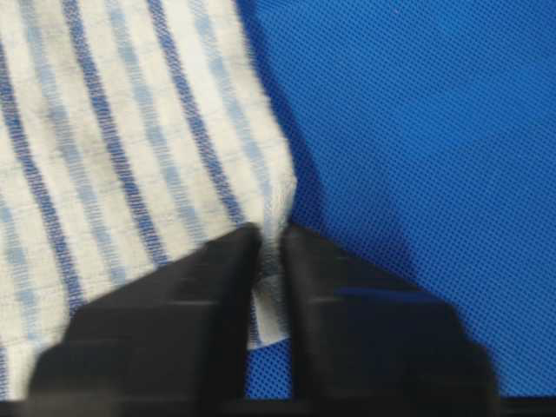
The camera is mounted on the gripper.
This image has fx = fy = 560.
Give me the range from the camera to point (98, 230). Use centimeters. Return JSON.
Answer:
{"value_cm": 17.2}
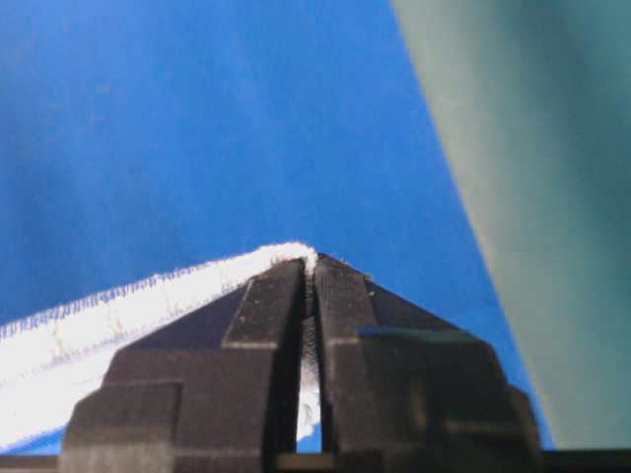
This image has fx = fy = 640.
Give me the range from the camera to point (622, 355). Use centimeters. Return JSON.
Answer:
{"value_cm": 33.8}
